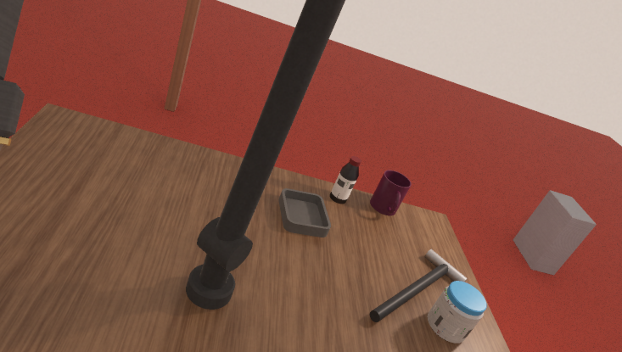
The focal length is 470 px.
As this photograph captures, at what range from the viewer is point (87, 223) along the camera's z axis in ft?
2.955

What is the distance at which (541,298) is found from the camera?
8.139ft

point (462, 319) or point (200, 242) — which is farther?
point (462, 319)

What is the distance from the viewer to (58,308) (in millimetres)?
736

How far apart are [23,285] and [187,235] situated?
0.995 ft

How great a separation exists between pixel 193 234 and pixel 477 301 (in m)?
0.597

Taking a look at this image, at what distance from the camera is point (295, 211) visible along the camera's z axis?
1164mm

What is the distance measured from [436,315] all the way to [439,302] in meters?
0.029

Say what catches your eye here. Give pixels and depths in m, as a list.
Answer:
- bottle [345,181]: 1.233 m
- jar [456,311]: 0.937 m
- hammer [417,286]: 1.052 m
- mug [390,192]: 1.268 m

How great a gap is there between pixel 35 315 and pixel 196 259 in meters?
0.288

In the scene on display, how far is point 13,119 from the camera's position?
37.5cm

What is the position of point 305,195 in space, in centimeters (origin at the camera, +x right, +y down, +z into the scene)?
(-1.6, 4.9, 120.5)

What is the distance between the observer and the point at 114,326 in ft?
2.444

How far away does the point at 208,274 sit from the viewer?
2.666 feet

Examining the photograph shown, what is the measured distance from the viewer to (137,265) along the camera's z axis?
860 mm

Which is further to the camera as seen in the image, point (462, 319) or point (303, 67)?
point (462, 319)

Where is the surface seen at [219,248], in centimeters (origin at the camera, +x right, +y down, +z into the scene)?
(-15.0, 11.8, 77.1)
